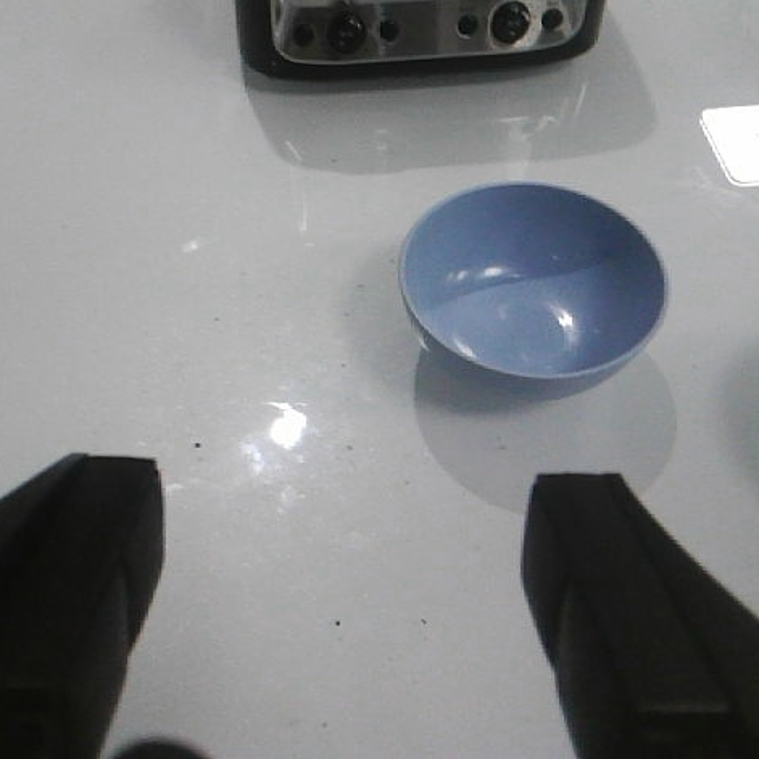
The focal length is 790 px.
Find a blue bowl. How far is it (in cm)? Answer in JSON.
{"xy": [535, 290], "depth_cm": 45.9}
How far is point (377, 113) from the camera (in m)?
0.571
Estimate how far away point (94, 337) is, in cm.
45.1
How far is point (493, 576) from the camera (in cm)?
36.3
